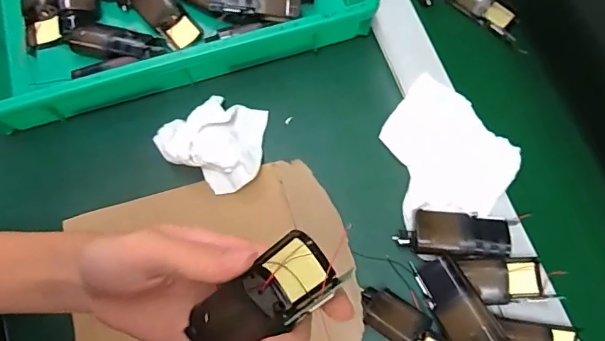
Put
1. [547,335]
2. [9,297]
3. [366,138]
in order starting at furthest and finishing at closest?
[366,138], [547,335], [9,297]

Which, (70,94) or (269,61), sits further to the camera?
(269,61)

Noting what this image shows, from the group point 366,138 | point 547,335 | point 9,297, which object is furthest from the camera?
point 366,138

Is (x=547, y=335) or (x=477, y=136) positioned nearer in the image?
(x=547, y=335)

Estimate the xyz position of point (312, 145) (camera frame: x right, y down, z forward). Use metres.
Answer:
(0.009, -0.023, 0.426)

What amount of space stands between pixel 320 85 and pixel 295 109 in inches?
1.39

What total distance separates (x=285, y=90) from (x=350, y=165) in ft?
0.32

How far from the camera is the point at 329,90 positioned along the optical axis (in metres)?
0.44

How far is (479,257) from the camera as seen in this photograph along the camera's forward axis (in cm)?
37.2

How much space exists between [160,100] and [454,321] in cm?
32.6

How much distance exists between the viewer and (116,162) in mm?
418

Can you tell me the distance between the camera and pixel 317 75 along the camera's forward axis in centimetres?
44.6

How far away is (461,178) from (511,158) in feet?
0.17

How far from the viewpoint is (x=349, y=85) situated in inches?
17.38

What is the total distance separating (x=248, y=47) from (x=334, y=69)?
9.3 cm

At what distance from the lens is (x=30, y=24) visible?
461 millimetres

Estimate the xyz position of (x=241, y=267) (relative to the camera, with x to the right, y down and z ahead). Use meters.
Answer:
(-0.028, 0.045, 0.211)

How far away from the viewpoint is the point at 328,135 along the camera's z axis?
16.85 inches

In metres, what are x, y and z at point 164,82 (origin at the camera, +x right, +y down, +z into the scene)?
(-0.129, -0.082, 0.423)

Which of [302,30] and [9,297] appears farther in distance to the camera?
[302,30]

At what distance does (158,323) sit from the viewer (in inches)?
10.21

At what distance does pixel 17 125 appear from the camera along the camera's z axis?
41.5cm

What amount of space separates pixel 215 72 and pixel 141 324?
0.26 meters
